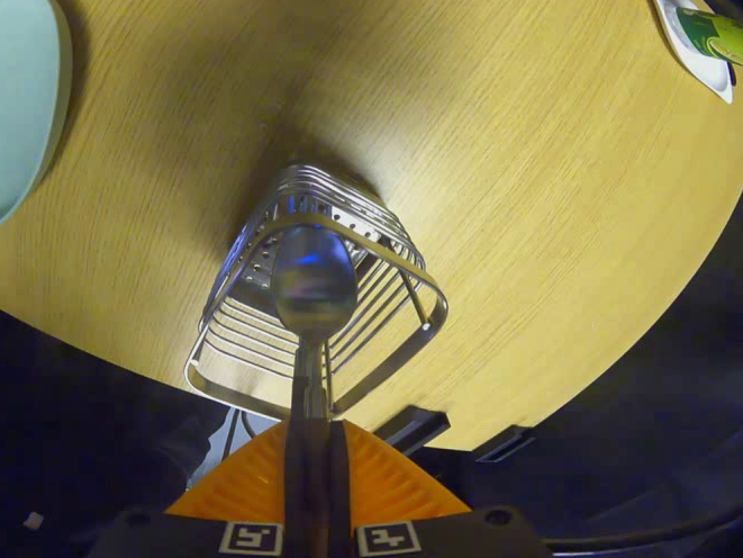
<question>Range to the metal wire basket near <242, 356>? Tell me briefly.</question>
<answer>10.5 inches.</answer>
